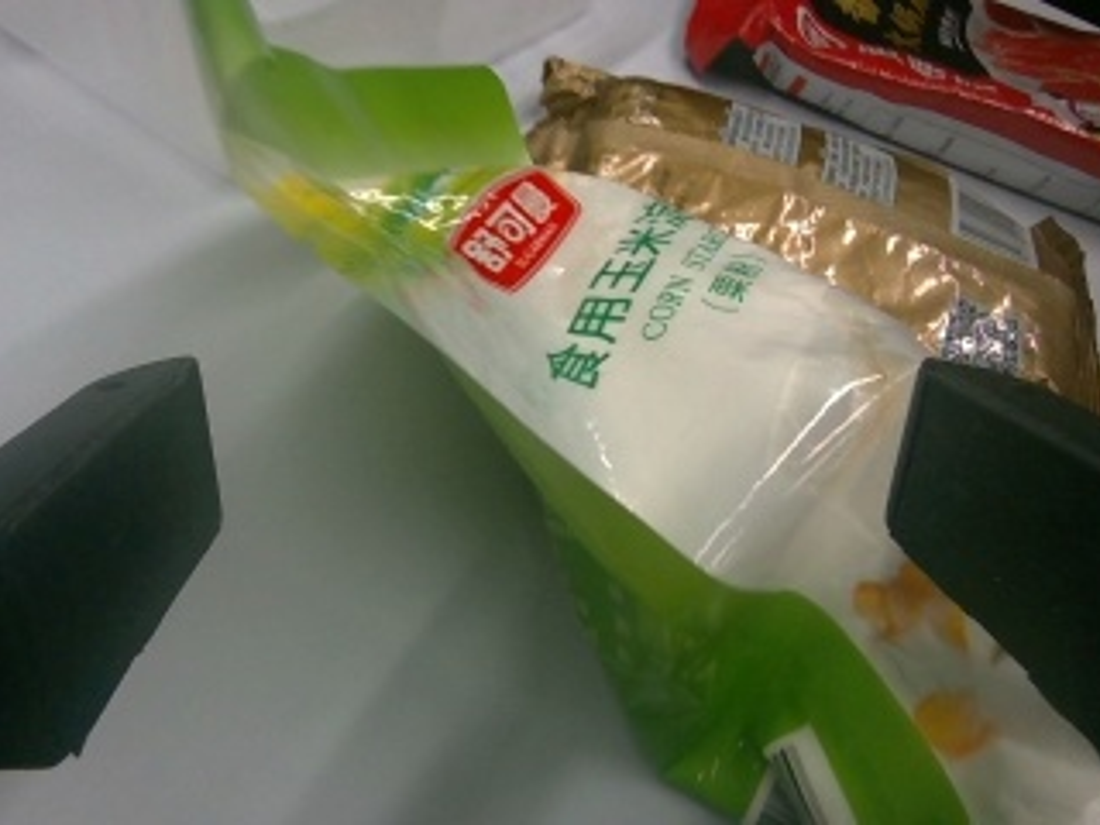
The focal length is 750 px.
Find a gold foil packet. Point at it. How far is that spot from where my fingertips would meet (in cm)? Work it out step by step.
Where the fingertips would meet: at (538, 380), depth ≈ 10.8 cm
Gold foil packet: at (850, 207), depth ≈ 22.2 cm
Forward = object depth − fingertip depth = 22.2 − 10.8 = 11.4 cm
Right of the fingertips ≈ 9.9 cm
Down from the fingertips ≈ -5.7 cm
Total distance = √(forward² + right² + down²) = √(11.4² + 9.9² + (-5.7)²) = 16.1 cm
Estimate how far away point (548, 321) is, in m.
0.147
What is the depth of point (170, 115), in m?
0.211
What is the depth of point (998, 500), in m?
0.076
